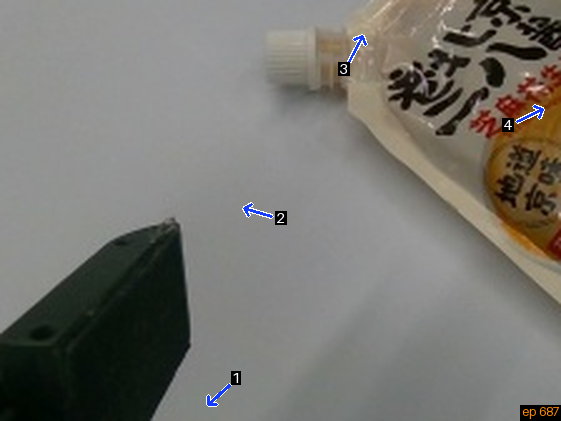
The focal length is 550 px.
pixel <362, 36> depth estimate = 182mm
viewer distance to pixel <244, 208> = 172mm
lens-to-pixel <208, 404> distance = 145mm
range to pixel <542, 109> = 143mm
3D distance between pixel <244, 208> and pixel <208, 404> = 59mm
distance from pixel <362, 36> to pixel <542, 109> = 66mm
